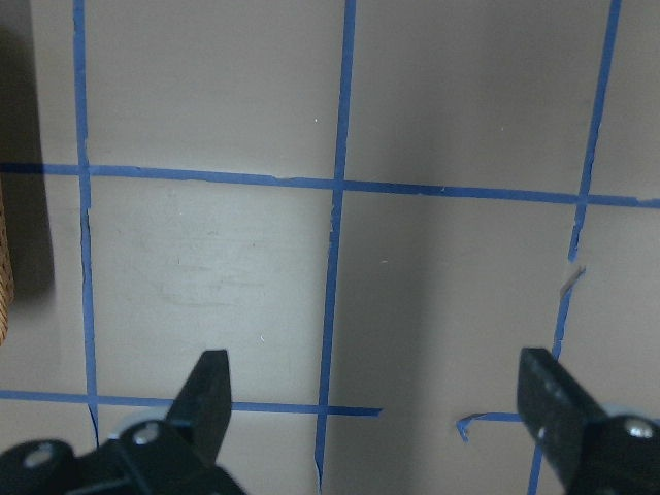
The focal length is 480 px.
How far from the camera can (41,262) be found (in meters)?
0.463

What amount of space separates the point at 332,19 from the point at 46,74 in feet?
0.883

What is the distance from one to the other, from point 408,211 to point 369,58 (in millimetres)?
149

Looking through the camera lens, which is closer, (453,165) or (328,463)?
(453,165)

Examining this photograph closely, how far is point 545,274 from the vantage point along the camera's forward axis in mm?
479

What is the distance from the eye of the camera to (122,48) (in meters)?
0.438

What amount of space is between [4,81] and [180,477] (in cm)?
49.1

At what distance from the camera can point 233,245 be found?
0.467 metres

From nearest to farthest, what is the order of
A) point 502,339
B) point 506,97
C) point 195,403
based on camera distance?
point 195,403, point 506,97, point 502,339

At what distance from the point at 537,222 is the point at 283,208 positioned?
252 millimetres

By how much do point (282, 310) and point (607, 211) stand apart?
0.339 metres

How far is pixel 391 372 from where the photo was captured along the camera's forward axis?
1.602 ft

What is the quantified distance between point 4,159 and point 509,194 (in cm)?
48.5

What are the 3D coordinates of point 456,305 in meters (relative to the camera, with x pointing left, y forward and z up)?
(-0.123, 0.481, -0.060)

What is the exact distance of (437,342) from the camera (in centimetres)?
48.5

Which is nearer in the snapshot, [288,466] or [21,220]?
[21,220]

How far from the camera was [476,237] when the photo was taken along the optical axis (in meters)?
0.472

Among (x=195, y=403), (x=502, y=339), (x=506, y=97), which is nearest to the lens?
(x=195, y=403)

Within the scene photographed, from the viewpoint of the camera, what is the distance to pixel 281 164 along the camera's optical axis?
45.7cm

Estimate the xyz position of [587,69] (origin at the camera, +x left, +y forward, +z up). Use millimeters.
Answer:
(-241, 454, 169)

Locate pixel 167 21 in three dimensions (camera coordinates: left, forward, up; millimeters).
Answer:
(153, 436, 207)

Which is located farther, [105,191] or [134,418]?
[134,418]

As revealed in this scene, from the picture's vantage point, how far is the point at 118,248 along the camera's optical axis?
0.464 meters
